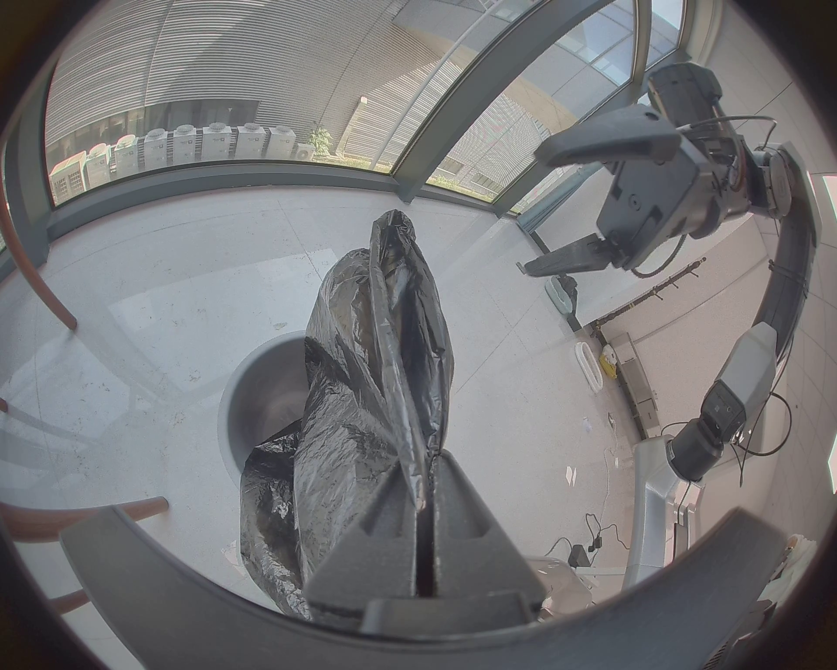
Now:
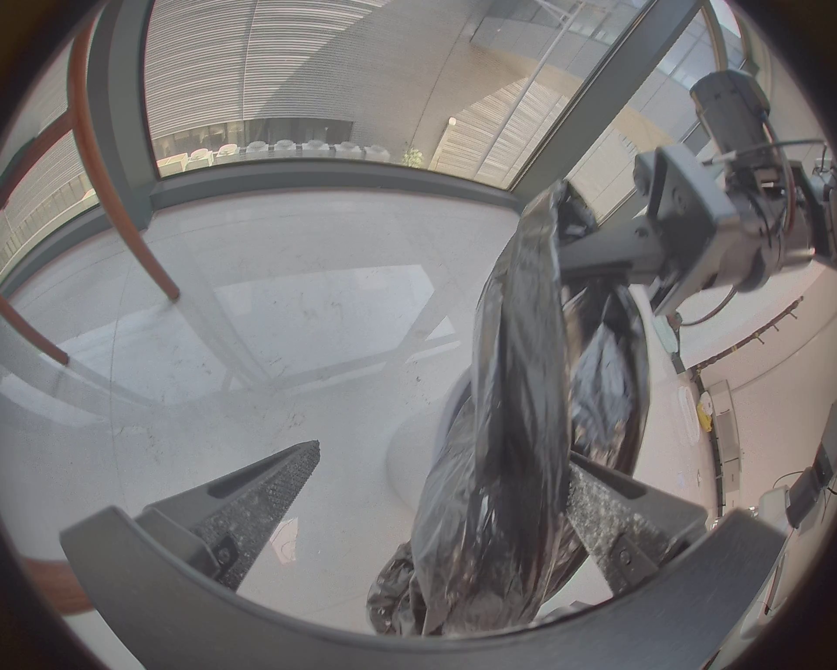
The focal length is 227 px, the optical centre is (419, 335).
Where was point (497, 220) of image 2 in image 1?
[380, 205]
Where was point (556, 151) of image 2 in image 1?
[435, 134]
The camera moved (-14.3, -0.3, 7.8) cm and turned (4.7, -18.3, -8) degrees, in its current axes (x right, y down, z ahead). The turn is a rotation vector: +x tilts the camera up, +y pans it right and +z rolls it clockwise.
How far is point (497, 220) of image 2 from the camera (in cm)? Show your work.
Match in image 1: (380, 205)
Lens distortion: too large to triangulate
Estimated depth: about 86.7 cm
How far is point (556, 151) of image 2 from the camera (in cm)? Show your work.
Match in image 1: (435, 134)
Lens distortion: too large to triangulate
Estimated depth: about 73.6 cm
